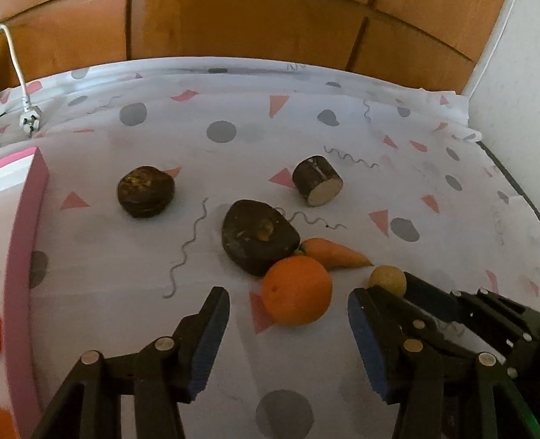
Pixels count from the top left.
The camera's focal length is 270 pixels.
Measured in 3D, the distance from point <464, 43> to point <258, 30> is 49.5 cm.
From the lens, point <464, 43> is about 39.2 cm away.
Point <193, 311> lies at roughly 14.0 cm from the camera.
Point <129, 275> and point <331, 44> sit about 45.8 cm from each other.
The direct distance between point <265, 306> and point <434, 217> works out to 20.9 cm.
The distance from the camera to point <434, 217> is 23.9 cm.
